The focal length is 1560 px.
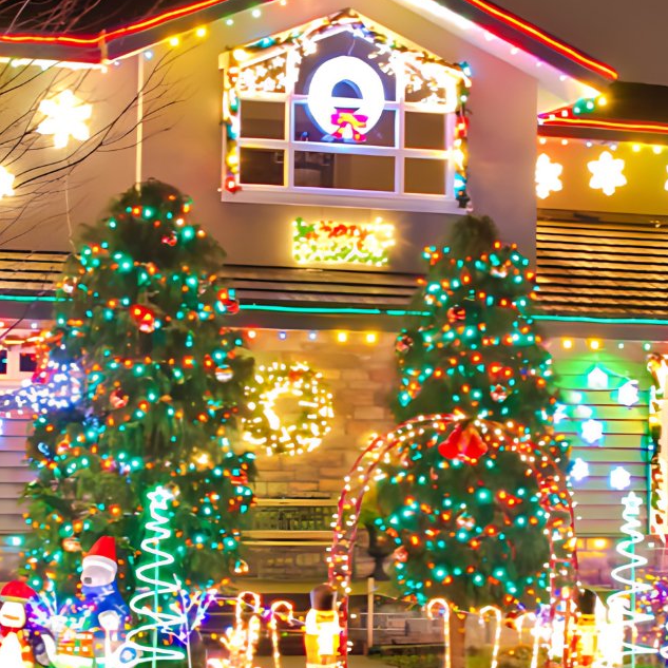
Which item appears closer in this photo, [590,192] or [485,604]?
[485,604]

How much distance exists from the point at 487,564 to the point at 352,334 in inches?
150

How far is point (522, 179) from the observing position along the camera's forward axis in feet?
65.4

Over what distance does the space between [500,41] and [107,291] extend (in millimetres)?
6767

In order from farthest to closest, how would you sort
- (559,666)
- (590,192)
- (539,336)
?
(590,192) → (539,336) → (559,666)

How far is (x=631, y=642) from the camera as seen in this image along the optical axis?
16708 mm

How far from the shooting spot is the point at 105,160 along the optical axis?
18.8 metres

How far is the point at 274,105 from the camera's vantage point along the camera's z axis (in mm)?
21227

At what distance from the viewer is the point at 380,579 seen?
62.8ft

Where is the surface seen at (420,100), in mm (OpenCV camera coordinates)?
(1094, -2945, 19786)

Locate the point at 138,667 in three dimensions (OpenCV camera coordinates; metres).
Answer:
(-1.96, 3.35, 15.58)

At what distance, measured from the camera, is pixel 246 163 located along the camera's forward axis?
20.2 metres

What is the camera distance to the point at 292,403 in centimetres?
1912

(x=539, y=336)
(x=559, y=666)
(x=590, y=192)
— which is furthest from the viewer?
(x=590, y=192)

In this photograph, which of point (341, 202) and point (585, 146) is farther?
point (585, 146)

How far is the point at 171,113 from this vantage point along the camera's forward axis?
18.7m

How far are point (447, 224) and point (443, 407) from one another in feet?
12.4

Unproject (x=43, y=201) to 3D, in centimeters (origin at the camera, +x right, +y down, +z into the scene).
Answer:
(-345, -158, 1857)

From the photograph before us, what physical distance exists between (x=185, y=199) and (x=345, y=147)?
365 cm

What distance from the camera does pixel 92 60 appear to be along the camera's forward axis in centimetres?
1851

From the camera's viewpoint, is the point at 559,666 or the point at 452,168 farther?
the point at 452,168

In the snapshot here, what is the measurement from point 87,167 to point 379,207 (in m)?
3.58

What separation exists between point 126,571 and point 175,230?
3416mm
